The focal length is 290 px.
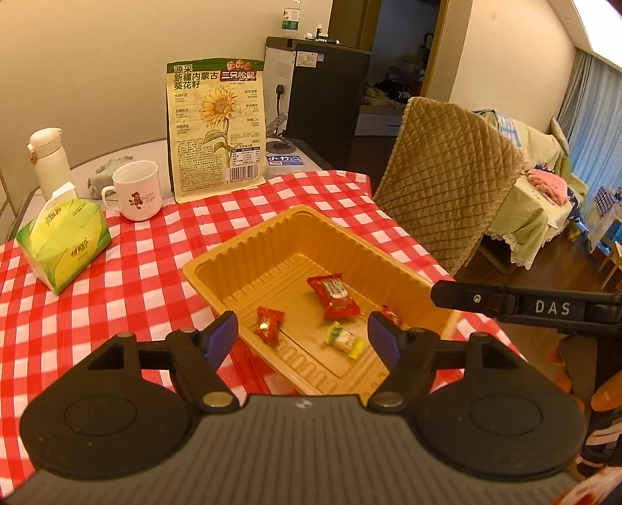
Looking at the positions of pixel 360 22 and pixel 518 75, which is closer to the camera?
pixel 518 75

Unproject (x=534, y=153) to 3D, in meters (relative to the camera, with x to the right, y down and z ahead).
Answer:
(2.318, -0.928, 2.112)

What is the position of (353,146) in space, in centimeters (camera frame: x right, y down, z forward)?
(53.5, -106.2, 294.3)

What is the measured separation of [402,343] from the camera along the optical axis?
0.334ft

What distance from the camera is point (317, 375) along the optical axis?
0.986 feet

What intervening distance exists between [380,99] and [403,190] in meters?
2.680

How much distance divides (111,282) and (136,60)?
919 millimetres

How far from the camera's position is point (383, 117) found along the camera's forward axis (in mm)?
3171

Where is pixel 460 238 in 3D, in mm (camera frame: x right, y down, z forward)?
(484, -23, 802)

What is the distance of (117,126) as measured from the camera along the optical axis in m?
0.897

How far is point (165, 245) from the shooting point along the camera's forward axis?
1.370ft

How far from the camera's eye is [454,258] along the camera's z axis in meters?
0.832

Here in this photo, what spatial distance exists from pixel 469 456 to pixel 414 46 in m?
4.662

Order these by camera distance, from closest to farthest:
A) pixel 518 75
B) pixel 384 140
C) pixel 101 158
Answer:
pixel 101 158
pixel 518 75
pixel 384 140

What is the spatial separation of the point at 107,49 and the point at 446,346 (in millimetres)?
1223

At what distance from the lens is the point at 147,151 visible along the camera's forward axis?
66.5cm

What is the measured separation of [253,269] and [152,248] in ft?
0.563

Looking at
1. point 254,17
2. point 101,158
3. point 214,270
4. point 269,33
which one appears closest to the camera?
point 214,270

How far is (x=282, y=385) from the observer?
11.15 inches

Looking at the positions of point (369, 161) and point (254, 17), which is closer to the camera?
point (254, 17)

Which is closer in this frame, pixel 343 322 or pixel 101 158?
pixel 343 322

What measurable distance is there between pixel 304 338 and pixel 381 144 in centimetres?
329.3

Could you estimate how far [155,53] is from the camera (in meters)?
0.794
